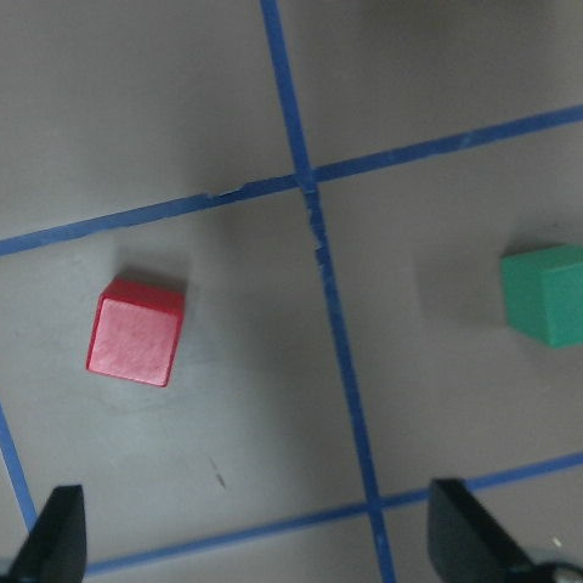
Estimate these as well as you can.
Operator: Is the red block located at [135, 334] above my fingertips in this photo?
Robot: yes
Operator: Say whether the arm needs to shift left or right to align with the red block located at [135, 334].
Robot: left
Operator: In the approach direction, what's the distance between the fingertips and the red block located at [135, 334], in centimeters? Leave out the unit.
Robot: 12.7
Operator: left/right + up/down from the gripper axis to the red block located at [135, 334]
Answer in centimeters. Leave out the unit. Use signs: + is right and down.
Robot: [-5.0, -2.3]
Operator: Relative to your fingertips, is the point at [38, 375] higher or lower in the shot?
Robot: higher
